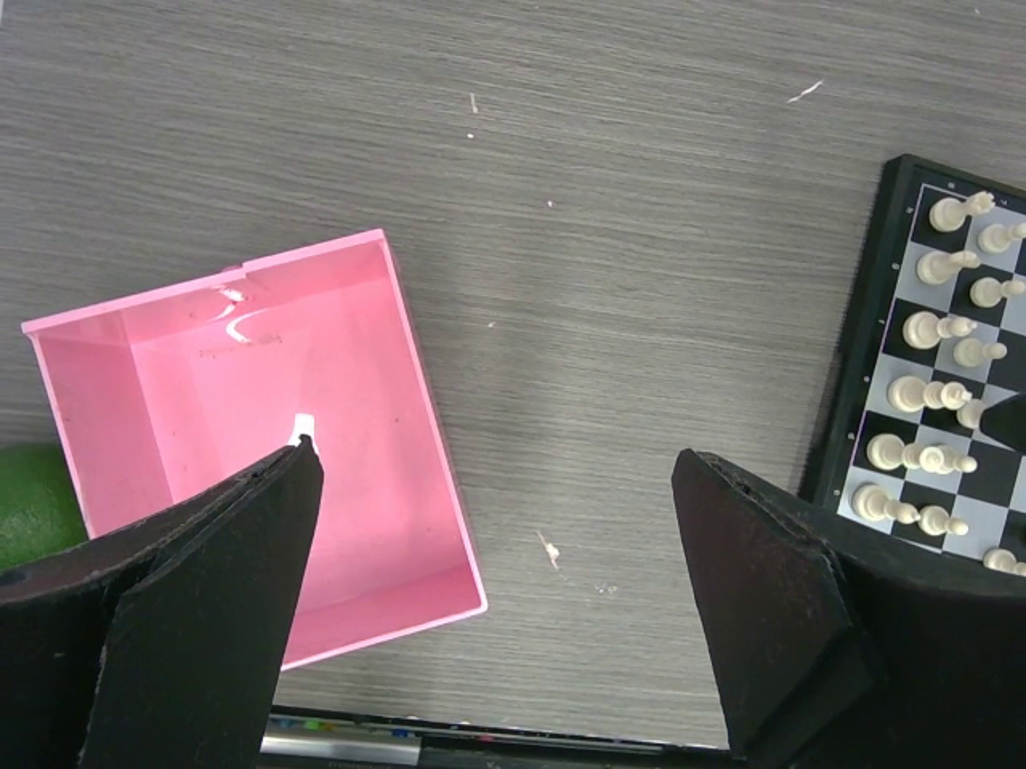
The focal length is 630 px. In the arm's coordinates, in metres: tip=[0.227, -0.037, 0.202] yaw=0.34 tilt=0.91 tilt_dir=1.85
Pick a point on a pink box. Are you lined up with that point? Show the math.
Pink box: at (180, 383)
Where the gripper would land if lowered vertically: (477, 434)
Gap right in the image ~ -0.153 m
Gap up in the image ~ 0.026 m
Image right, in the arm's axes = (cos(yaw), sin(yaw)) = (cos(0.34), sin(0.34)) = (0.943, 0.333)
Image up, in the arm's axes = (-sin(yaw), cos(yaw)) = (-0.333, 0.943)
Move = gap right * image right + gap up * image up = -0.153 * (0.943, 0.333) + 0.026 * (-0.333, 0.943) = (-0.153, -0.026) m
New position = tip + move = (0.227, -0.037) + (-0.153, -0.026) = (0.074, -0.063) m
Distance to move = sqrt((-0.153)**2 + (-0.026)**2) = 0.155 m
Lined up (within 0.02 m)? 0.155 >= 0.02, so no
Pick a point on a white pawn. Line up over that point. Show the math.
White pawn: at (949, 212)
Where the gripper would land if lowered vertically: (477, 434)
Gap right in the image ~ 0.251 m
Gap up in the image ~ 0.118 m
Image right, in the arm's axes = (cos(yaw), sin(yaw)) = (cos(0.34), sin(0.34)) = (0.943, 0.333)
Image up, in the arm's axes = (-sin(yaw), cos(yaw)) = (-0.333, 0.943)
Move = gap right * image right + gap up * image up = 0.251 * (0.943, 0.333) + 0.118 * (-0.333, 0.943) = (0.197, 0.195) m
New position = tip + move = (0.227, -0.037) + (0.197, 0.195) = (0.424, 0.158) m
Distance to move = sqrt(0.197**2 + 0.195**2) = 0.277 m
Already lined up (within 0.02 m)? 0.277 >= 0.02, so no
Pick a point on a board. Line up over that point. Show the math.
Board: at (985, 497)
Where the gripper would land if lowered vertically: (477, 434)
Gap right in the image ~ 0.277 m
Gap up in the image ~ -0.035 m
Image right, in the arm's axes = (cos(yaw), sin(yaw)) = (cos(0.34), sin(0.34)) = (0.943, 0.333)
Image up, in the arm's axes = (-sin(yaw), cos(yaw)) = (-0.333, 0.943)
Move = gap right * image right + gap up * image up = 0.277 * (0.943, 0.333) + (-0.035) * (-0.333, 0.943) = (0.273, 0.059) m
New position = tip + move = (0.227, -0.037) + (0.273, 0.059) = (0.500, 0.022) m
Distance to move = sqrt(0.273**2 + 0.059**2) = 0.279 m
Already lined up (within 0.02 m)? 0.279 >= 0.02, so no
